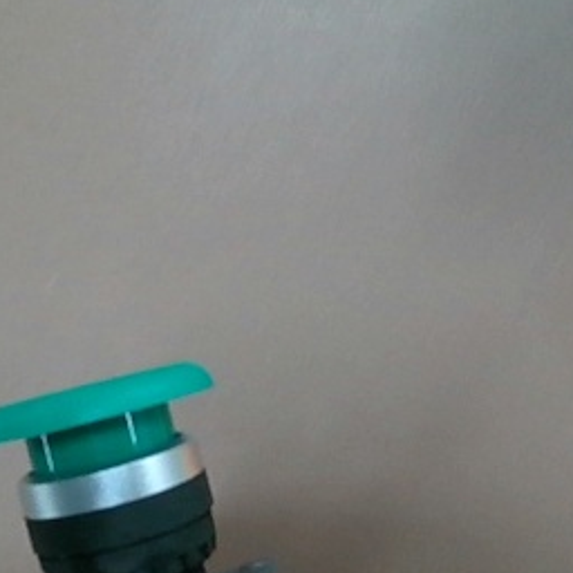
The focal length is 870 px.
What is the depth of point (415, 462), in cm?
34.6
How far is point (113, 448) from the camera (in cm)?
13.1
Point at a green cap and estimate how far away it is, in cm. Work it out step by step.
Location: (99, 426)
Edges: (86, 384), (106, 467)
Span in the image = sqrt((106 - 86)**2 + (467 - 384)**2) = 85 px
Actual span ~ 1.3 cm
Depth = focal length * actual span / span in the image = 870 * 1.3 / 85 = 13.3 cm
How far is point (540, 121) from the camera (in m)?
0.315
